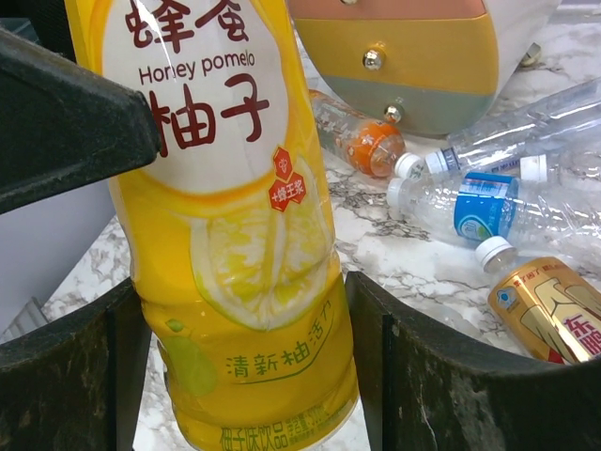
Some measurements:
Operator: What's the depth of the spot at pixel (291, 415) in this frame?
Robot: 0.110 metres
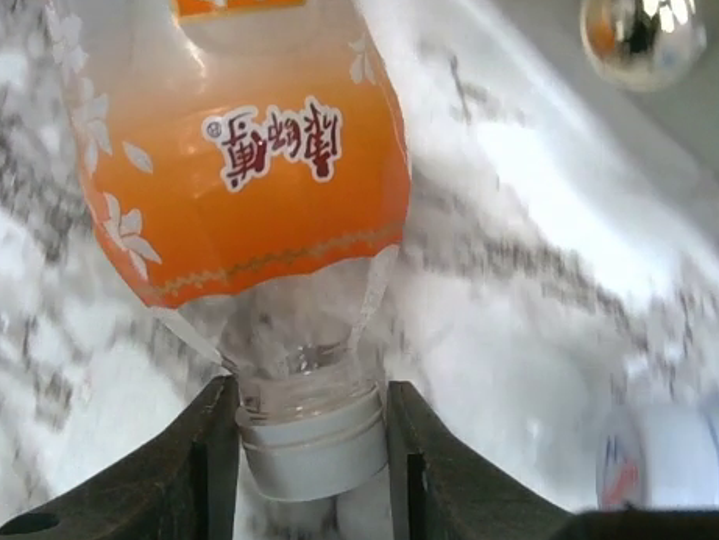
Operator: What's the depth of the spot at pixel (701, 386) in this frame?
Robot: 0.161 metres
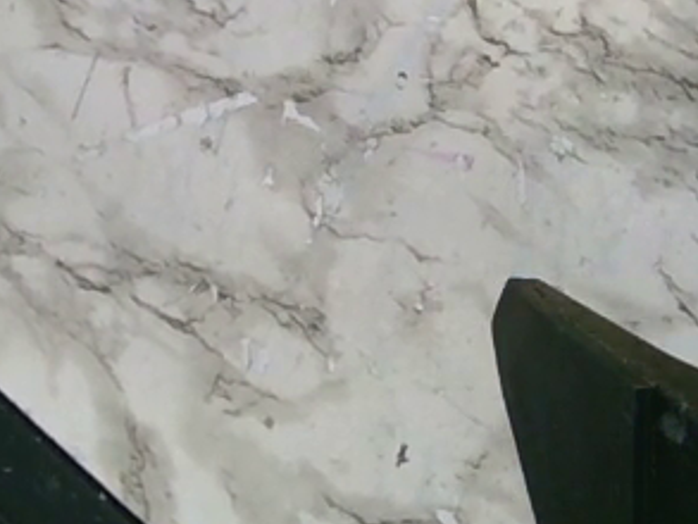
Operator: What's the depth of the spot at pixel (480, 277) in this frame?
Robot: 0.365 metres
